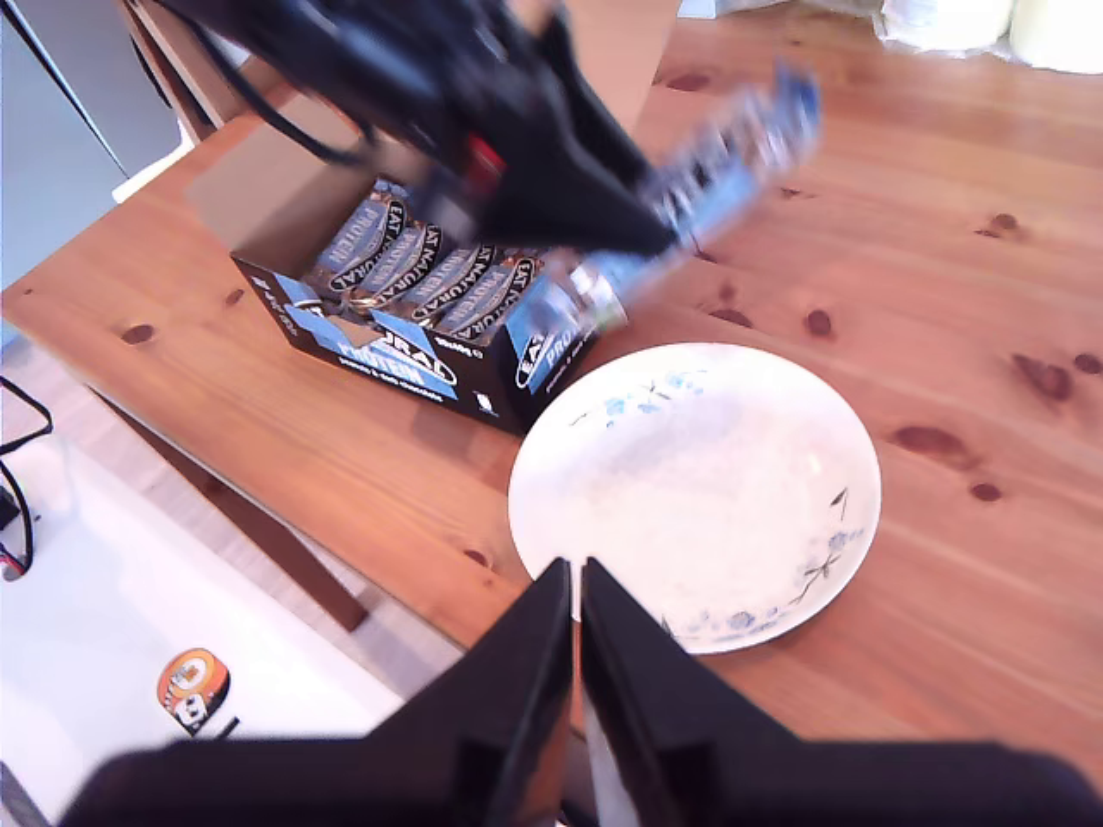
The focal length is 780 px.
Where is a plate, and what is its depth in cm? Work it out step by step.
Position in the image: (690, 502)
Edges: (545, 413), (861, 565)
Apparent size = √((861 − 545)² + (565 − 413)²) = 351 px
True size ≈ 19.3 cm
Distance from the camera = focal length × true size ÷ apparent size = 780 × 19.3 ÷ 351 = 42.9 cm
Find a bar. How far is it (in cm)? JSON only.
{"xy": [690, 181], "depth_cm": 29.5}
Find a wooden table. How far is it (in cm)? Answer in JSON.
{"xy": [965, 259], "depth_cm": 51.5}
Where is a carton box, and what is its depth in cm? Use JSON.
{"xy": [405, 286], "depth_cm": 55.8}
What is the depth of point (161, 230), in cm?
75.9
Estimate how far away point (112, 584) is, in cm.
47.7
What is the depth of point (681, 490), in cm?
44.4
